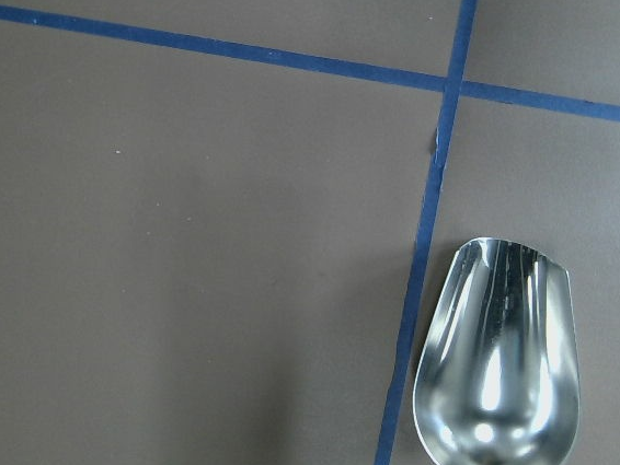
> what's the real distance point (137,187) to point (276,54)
That's roughly 13.1 cm.
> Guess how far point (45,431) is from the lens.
It's roughly 35.6 cm from the lens.
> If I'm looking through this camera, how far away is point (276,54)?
Roughly 33.7 cm.
